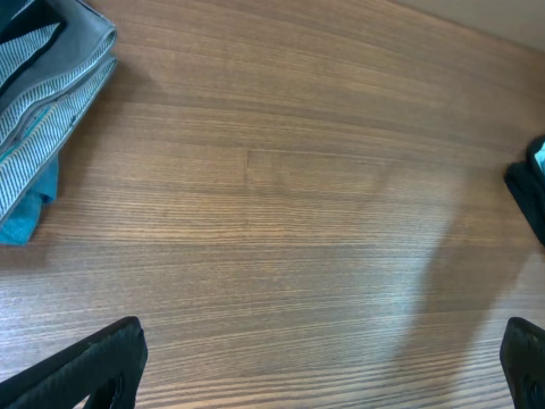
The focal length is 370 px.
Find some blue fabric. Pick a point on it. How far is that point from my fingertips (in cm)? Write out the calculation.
Where the fingertips would meet: at (322, 336), depth ≈ 9.5 cm
Blue fabric: at (14, 234), depth ≈ 27.3 cm
Forward = object depth − fingertip depth = 27.3 − 9.5 = 17.8 cm
Right of the fingertips ≈ -23.3 cm
Down from the fingertips ≈ -1.2 cm
Straight-line distance = √(forward² + right² + down²) = √(17.8² + (-23.3)² + (-1.2)²) = 29.3 cm
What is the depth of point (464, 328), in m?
0.437
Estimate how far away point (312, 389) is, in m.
0.345
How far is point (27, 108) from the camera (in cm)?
25.1
